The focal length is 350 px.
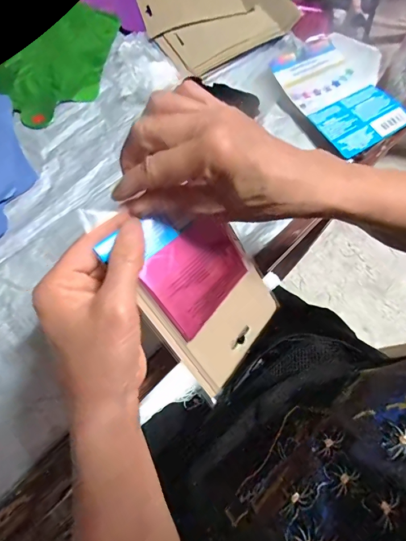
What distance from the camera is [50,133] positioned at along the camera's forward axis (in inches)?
18.15

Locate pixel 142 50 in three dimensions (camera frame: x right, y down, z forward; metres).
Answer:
(-0.086, -0.314, 0.493)

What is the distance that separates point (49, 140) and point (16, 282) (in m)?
0.194

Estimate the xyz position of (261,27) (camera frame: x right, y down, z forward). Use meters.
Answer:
(0.086, -0.356, 0.498)

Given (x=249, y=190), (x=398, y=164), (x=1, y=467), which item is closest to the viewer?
(x=249, y=190)

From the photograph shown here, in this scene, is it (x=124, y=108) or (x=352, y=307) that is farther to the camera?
(x=352, y=307)

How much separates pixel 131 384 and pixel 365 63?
1.537m

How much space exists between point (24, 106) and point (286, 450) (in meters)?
0.522

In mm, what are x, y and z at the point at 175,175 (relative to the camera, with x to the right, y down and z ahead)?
(-17, -60, 220)

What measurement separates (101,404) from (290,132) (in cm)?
41.6

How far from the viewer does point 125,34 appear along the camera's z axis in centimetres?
51.2

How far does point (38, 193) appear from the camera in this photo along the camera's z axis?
43.4 centimetres

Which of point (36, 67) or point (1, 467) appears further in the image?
point (36, 67)

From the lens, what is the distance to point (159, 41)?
508 millimetres

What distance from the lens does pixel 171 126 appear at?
0.732ft

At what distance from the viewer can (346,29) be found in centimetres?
140.0

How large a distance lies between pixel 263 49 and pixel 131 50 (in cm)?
19.0

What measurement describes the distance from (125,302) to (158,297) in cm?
4.2

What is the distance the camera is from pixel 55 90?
486 millimetres

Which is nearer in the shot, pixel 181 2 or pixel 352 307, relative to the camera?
pixel 181 2

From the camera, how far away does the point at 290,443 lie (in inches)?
12.49

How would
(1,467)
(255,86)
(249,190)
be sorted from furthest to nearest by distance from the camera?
(255,86)
(1,467)
(249,190)

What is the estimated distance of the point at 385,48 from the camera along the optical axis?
135.2 centimetres
